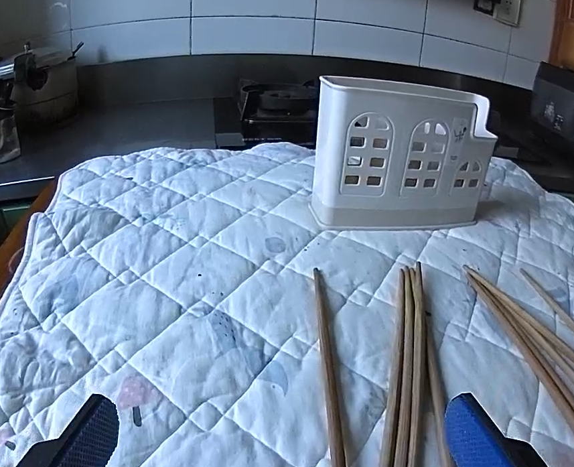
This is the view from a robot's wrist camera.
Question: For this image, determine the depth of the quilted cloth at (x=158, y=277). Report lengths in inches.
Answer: I'd say 13.0 inches.

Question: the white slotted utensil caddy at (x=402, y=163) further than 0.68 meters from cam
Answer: nope

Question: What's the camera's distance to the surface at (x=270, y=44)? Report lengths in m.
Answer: It's about 1.045 meters away.

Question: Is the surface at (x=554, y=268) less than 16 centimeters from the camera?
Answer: nope

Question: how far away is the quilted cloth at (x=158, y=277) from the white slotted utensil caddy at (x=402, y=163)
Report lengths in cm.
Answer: Looks like 24.8 centimeters.

